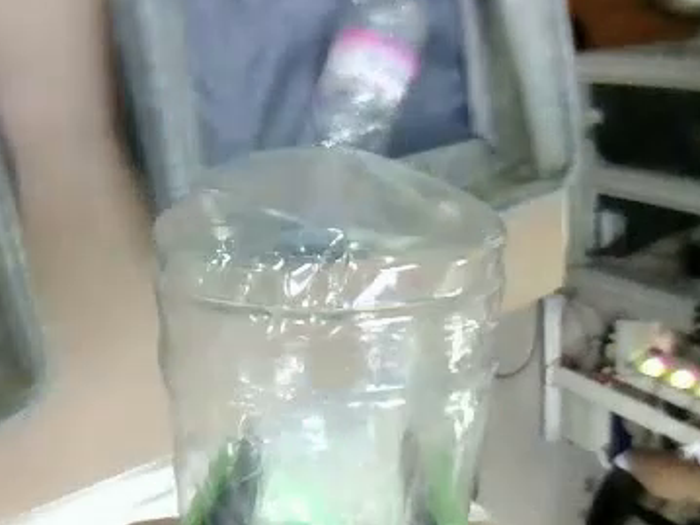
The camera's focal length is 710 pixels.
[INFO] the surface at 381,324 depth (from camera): 10.0 cm
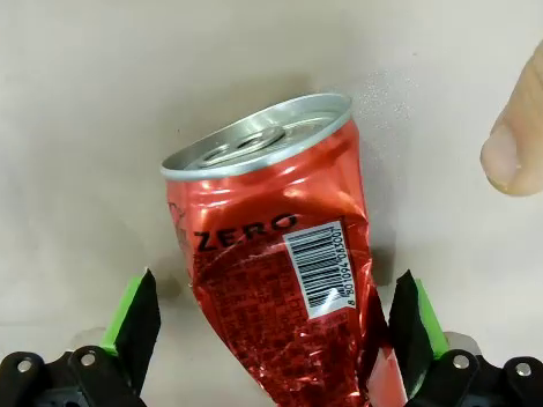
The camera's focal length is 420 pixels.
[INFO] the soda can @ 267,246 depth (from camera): 9.4 cm
